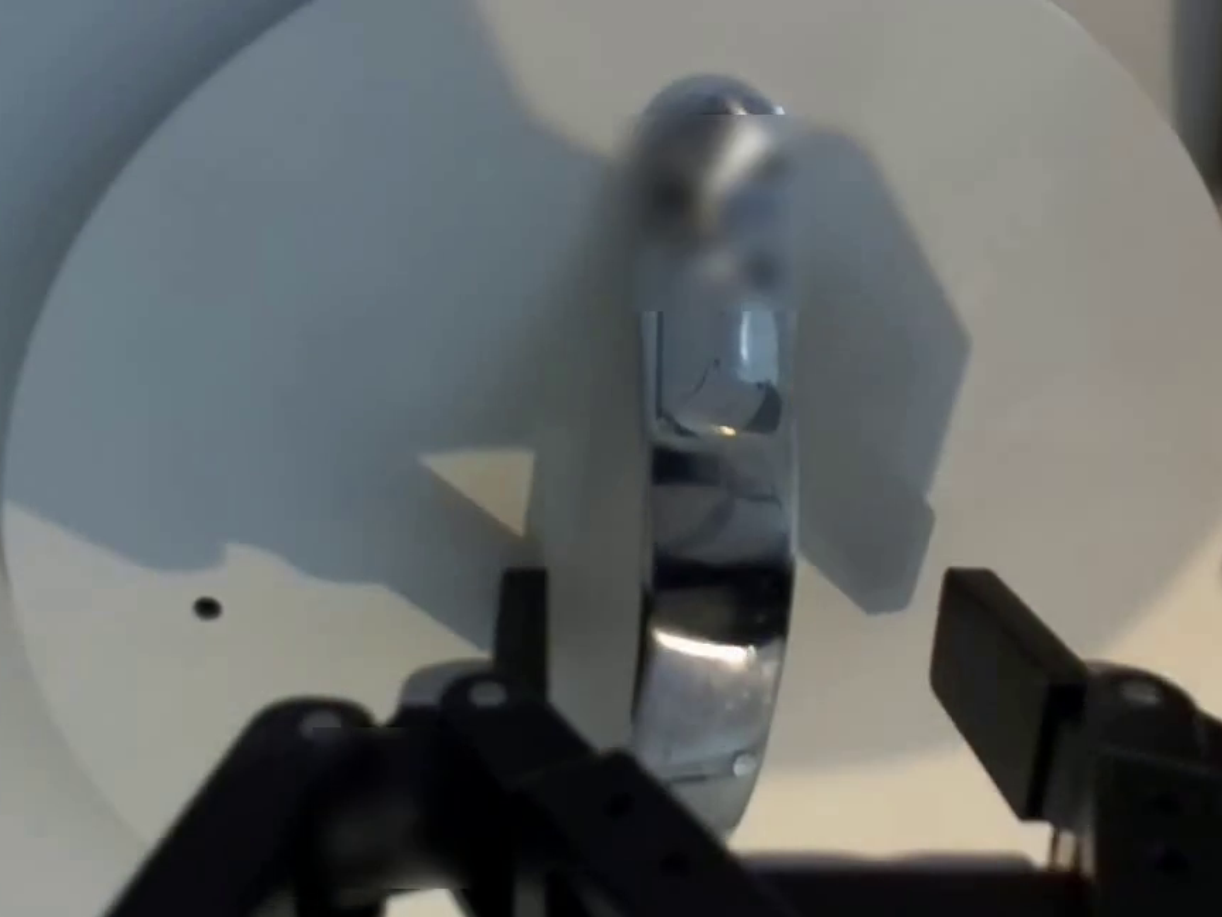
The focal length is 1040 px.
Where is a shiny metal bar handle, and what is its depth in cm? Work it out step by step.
Location: (717, 316)
Edge pixels: (649, 454), (794, 454)
Size in pixels = 794 - 649 = 145 px
Actual size ≈ 2.0 cm
Distance = focal length * actual size / size in pixels = 1040 * 2.0 / 145 = 14.3 cm
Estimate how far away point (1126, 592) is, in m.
0.184
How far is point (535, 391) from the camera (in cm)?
15.4
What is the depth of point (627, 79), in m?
0.137
